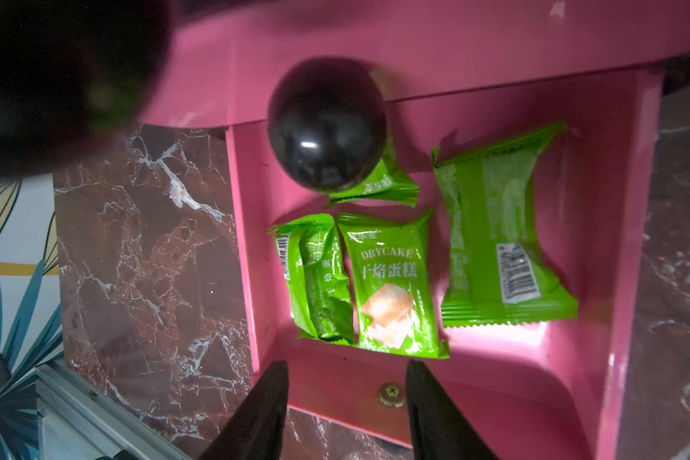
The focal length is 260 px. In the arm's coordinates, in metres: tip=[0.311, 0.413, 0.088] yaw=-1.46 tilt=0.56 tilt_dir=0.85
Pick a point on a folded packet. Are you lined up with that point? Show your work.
Folded packet: pixel (314, 278)
Going straight down, the gripper lands at: (381, 322)
Gap right in the picture ≈ -0.041 m
Gap up in the picture ≈ 0.019 m
Picture right, in the arm's axes = (cos(yaw), sin(yaw)) = (cos(-1.46), sin(-1.46)) = (0.111, -0.994)
Picture up, in the arm's axes = (-sin(yaw), cos(yaw)) = (0.994, 0.111)
Move = gap right × picture right + gap up × picture up = -0.041 × (0.111, -0.994) + 0.019 × (0.994, 0.111) = (0.014, 0.043) m
New position = tip + move = (0.311, 0.413) + (0.014, 0.043) = (0.325, 0.456) m
Length of the move = √(0.014² + 0.043²) = 0.045 m
Lined up (within 0.02 m)? 0.045 ≥ 0.02, so no
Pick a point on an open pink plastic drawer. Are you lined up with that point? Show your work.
Open pink plastic drawer: pixel (542, 379)
Going straight down, the gripper lands at: (381, 322)
Gap right in the picture ≈ 0.078 m
Gap up in the picture ≈ -0.022 m
Picture right, in the arm's axes = (cos(yaw), sin(yaw)) = (cos(-1.46), sin(-1.46)) = (0.111, -0.994)
Picture up, in the arm's axes = (-sin(yaw), cos(yaw)) = (0.994, 0.111)
Move = gap right × picture right + gap up × picture up = 0.078 × (0.111, -0.994) + (-0.022) × (0.994, 0.111) = (-0.013, -0.080) m
New position = tip + move = (0.311, 0.413) + (-0.013, -0.080) = (0.298, 0.333) m
Length of the move = √((-0.013)² + (-0.080)²) = 0.081 m
Lined up (within 0.02 m)? 0.081 ≥ 0.02, so no
